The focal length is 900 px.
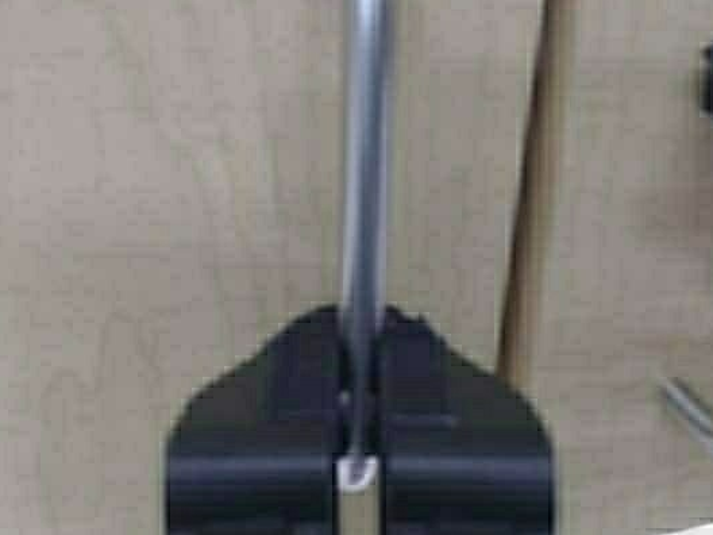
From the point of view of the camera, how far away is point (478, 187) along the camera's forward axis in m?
0.19

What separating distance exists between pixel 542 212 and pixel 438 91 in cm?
3.9

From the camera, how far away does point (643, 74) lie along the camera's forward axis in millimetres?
191

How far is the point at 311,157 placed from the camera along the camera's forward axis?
0.600ft

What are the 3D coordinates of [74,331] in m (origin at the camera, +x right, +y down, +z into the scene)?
(-0.061, 0.014, 0.195)

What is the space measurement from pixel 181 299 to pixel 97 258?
0.02m

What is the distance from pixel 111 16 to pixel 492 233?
0.09 metres

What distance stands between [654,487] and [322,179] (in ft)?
0.43

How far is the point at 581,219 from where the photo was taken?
20.1 centimetres

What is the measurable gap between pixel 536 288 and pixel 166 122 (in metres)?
0.09

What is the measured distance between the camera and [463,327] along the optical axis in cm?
20.6

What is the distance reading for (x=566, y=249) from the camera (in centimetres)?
20.2

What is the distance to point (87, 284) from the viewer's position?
192 millimetres

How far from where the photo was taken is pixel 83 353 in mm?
197

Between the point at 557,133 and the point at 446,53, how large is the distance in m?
0.03

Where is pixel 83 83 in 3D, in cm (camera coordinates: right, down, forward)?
(-5.2, -3.5, 17.2)

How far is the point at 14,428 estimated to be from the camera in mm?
198

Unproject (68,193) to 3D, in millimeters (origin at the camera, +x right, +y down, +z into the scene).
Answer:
(-58, -15, 182)
